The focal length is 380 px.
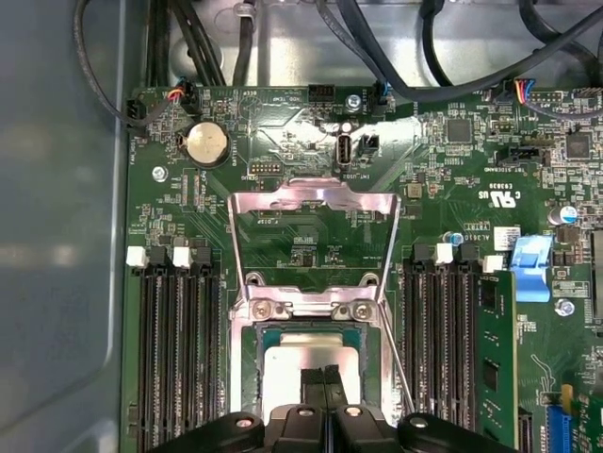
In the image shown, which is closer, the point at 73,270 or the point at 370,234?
the point at 73,270

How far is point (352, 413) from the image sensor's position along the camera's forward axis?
10.8cm

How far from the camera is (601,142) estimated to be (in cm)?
18.1

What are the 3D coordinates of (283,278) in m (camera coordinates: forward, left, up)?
(0.179, 0.008, -0.023)

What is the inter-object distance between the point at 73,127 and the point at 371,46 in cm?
11.9

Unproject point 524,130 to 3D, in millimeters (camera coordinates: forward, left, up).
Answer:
(182, -110, 49)

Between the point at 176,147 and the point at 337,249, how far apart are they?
0.305 ft

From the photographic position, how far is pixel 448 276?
0.172m

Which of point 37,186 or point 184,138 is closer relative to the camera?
point 37,186

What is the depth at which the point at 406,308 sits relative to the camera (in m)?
0.175

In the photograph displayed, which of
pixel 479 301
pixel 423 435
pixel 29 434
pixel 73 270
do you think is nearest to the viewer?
pixel 423 435

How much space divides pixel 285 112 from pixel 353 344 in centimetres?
11.5

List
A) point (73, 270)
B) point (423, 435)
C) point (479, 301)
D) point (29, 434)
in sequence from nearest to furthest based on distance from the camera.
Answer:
1. point (423, 435)
2. point (29, 434)
3. point (73, 270)
4. point (479, 301)

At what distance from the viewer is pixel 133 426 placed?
6.83 inches

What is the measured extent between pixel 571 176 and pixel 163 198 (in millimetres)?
199

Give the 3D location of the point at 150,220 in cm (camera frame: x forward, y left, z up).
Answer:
(18.1, 7.2, 0.5)

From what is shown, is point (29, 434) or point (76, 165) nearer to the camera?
point (29, 434)

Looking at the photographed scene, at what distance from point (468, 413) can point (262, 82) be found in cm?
19.3

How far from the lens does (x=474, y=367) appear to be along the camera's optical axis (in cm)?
17.1

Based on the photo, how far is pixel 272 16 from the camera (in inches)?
7.91

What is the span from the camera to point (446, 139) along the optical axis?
7.17 inches

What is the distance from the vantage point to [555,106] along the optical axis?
18.3 cm

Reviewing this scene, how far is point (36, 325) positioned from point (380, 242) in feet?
0.462
